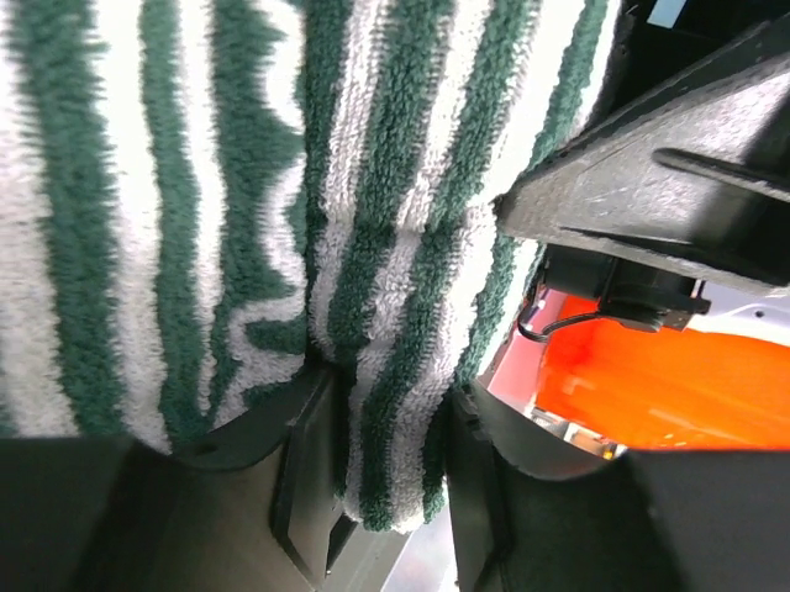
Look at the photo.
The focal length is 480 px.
Prompt: how far r the fingers from the striped towel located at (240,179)
I need it in centimeters. Use a full sentence.
Response: The Euclidean distance from the gripper fingertips to the striped towel is 7.5 centimetres.

